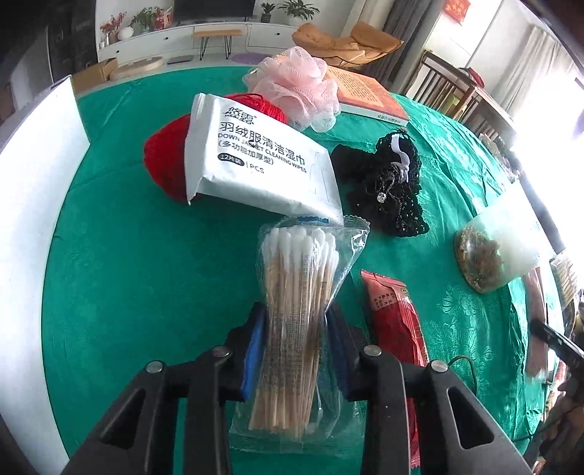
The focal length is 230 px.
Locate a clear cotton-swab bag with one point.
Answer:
(303,311)

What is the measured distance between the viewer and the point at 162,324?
115 mm

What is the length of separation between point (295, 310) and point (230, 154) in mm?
86

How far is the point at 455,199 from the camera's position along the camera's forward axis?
241mm

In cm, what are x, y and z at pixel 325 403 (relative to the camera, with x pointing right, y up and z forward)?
(1.6, -8.2, 10.0)

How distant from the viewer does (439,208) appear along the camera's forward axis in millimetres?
221

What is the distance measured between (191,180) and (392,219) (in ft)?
0.476

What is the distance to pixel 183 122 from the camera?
116 mm

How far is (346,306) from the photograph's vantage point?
14.6cm

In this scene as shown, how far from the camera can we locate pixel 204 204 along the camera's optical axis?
157 mm

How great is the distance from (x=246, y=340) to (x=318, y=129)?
0.674ft

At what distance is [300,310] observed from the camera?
10.7cm

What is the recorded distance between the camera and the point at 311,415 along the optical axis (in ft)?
0.317

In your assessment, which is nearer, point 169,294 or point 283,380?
point 283,380

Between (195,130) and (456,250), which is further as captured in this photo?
(456,250)

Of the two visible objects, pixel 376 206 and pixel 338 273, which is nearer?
pixel 338 273

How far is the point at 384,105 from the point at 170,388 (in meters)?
0.399

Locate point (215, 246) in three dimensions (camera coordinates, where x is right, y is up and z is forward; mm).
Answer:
(-54, 3, 145)
